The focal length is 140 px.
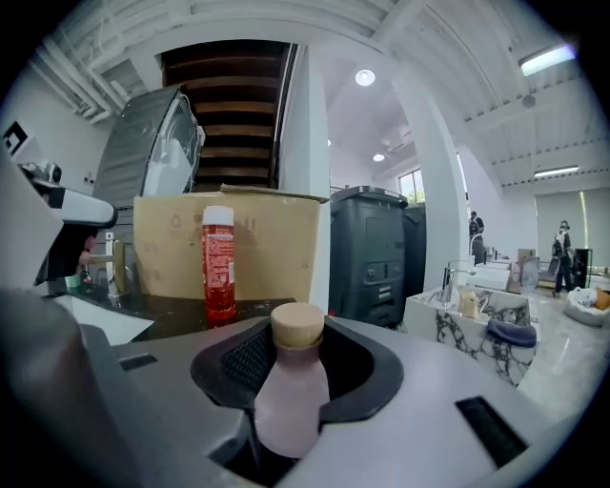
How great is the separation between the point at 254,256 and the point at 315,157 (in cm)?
52.6

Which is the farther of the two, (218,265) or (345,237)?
(345,237)

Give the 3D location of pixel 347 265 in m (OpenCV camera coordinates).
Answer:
(0.241, 0.120, 0.788)

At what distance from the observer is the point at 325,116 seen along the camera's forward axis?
0.608 metres

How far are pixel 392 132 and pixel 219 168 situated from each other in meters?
3.957

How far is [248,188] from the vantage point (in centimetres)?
28.8

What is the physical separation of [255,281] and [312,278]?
0.478ft

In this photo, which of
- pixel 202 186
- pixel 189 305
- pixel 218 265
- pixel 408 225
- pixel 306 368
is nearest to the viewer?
pixel 306 368

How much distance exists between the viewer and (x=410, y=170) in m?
3.267

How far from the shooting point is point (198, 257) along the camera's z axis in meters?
0.291

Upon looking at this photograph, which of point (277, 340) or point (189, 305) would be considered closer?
point (277, 340)

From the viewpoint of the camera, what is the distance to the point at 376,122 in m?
2.587

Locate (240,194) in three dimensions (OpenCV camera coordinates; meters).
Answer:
(-0.139, -0.108, 0.290)

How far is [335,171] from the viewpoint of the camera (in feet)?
12.473

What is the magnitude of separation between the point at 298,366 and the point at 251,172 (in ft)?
6.920

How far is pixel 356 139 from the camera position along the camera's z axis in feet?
10.672

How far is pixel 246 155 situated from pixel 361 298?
6.244 feet

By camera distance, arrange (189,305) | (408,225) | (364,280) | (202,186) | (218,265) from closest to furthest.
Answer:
1. (218,265)
2. (189,305)
3. (364,280)
4. (408,225)
5. (202,186)

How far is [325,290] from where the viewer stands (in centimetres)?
62.5

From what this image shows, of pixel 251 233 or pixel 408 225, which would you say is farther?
pixel 408 225

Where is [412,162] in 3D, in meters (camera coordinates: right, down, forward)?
(3.023, -2.299, 3.169)

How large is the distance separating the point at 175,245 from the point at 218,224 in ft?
0.543

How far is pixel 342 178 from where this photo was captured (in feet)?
12.576
